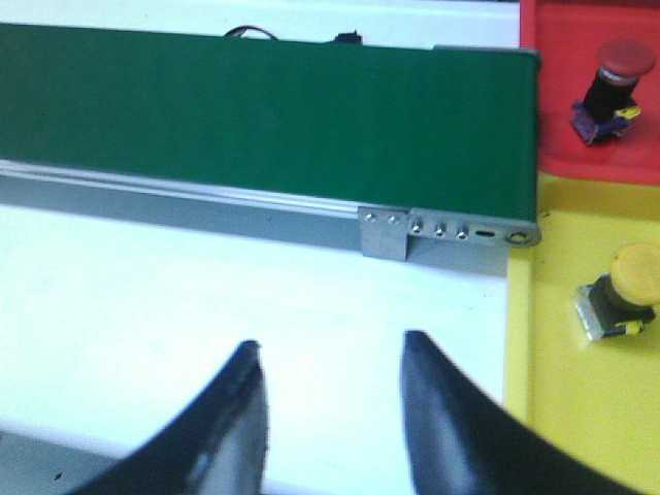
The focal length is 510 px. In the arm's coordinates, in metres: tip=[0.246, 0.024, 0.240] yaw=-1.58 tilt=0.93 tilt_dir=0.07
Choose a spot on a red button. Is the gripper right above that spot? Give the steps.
Red button: pixel (624, 57)
Going straight down, the gripper lands at: (380, 489)
Gap right in the image ≈ 0.192 m
Gap up in the image ≈ 0.259 m
Image right, in the arm's axes = (cos(yaw), sin(yaw)) = (cos(-1.58), sin(-1.58)) = (-0.009, -1.000)
Image up, in the arm's axes = (-sin(yaw), cos(yaw)) = (1.000, -0.009)
Move = gap right × image right + gap up × image up = 0.192 × (-0.009, -1.000) + 0.259 × (1.000, -0.009) = (0.257, -0.194) m
New position = tip + move = (0.246, 0.024) + (0.257, -0.194) = (0.503, -0.170) m
Length of the move = √(0.257² + (-0.194)²) = 0.322 m
Lined up (within 0.02 m)? 0.322 ≥ 0.02, so no
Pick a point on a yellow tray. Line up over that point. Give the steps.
Yellow tray: pixel (585, 394)
Going straight down, the gripper lands at: (380, 489)
Gap right in the image ≈ 0.132 m
Gap up in the image ≈ 0.051 m
Image right, in the arm's axes = (cos(yaw), sin(yaw)) = (cos(-1.58), sin(-1.58)) = (-0.009, -1.000)
Image up, in the arm's axes = (-sin(yaw), cos(yaw)) = (1.000, -0.009)
Move = gap right × image right + gap up × image up = 0.132 × (-0.009, -1.000) + 0.051 × (1.000, -0.009) = (0.050, -0.132) m
New position = tip + move = (0.246, 0.024) + (0.050, -0.132) = (0.296, -0.108) m
Length of the move = √(0.050² + (-0.132)²) = 0.141 m
Lined up already (within 0.02 m)? 0.141 ≥ 0.02, so no
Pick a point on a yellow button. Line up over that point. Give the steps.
Yellow button: pixel (635, 265)
Going straight down, the gripper lands at: (380, 489)
Gap right in the image ≈ 0.150 m
Gap up in the image ≈ 0.100 m
Image right, in the arm's axes = (cos(yaw), sin(yaw)) = (cos(-1.58), sin(-1.58)) = (-0.009, -1.000)
Image up, in the arm's axes = (-sin(yaw), cos(yaw)) = (1.000, -0.009)
Move = gap right × image right + gap up × image up = 0.150 × (-0.009, -1.000) + 0.100 × (1.000, -0.009) = (0.099, -0.151) m
New position = tip + move = (0.246, 0.024) + (0.099, -0.151) = (0.345, -0.127) m
Length of the move = √(0.099² + (-0.151)²) = 0.181 m
Lined up already (within 0.02 m)? 0.181 ≥ 0.02, so no
